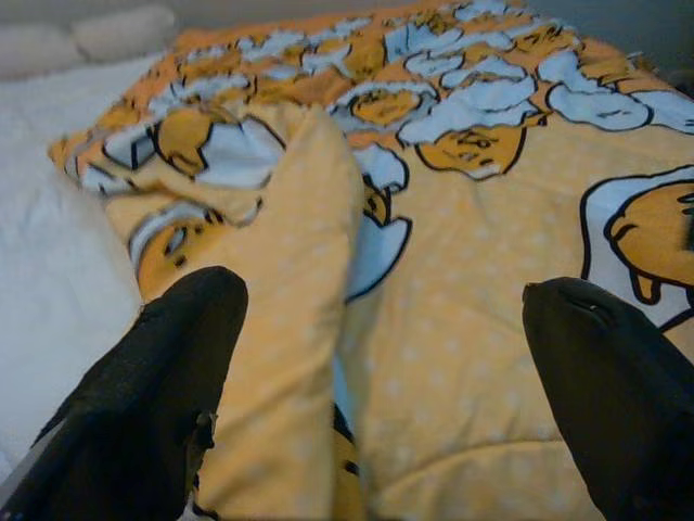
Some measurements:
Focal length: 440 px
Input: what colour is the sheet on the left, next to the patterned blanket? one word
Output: white
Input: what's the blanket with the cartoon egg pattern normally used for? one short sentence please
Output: it's used to keep someone warm in bed.
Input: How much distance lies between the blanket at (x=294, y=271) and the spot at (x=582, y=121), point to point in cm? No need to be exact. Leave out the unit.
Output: 39
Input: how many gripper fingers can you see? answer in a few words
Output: two gripper fingers
